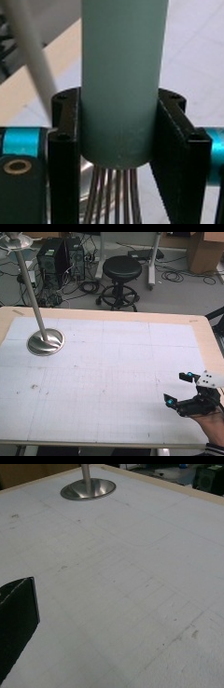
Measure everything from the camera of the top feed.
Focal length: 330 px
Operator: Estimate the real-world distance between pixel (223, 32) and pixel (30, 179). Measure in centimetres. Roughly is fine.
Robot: 53
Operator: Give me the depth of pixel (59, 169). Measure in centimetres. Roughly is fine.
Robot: 8
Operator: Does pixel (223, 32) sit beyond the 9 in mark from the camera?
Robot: yes
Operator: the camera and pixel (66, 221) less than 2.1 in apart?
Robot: no
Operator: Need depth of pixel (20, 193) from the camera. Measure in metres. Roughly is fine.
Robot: 0.06
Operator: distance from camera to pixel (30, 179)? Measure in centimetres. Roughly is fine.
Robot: 6
